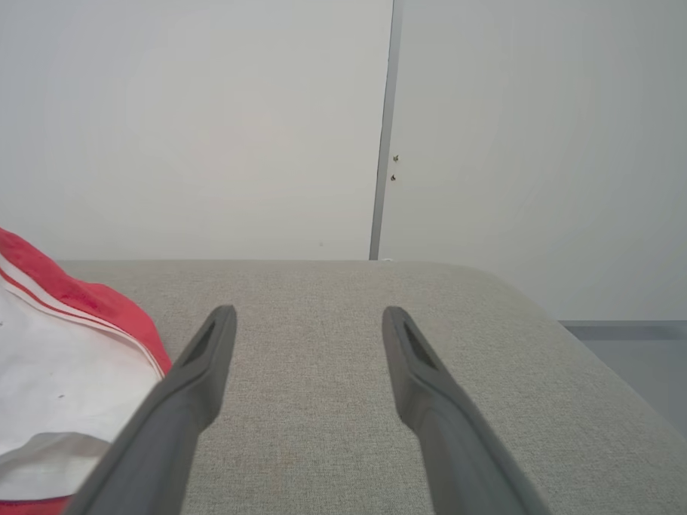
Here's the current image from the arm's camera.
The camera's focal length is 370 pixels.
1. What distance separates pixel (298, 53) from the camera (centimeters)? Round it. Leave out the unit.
61
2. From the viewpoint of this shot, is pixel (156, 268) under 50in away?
yes
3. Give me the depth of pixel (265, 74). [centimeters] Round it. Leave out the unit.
61
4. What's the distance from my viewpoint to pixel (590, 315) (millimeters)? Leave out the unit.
1031
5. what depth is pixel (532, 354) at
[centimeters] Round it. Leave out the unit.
38
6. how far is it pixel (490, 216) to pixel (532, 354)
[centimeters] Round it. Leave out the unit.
54
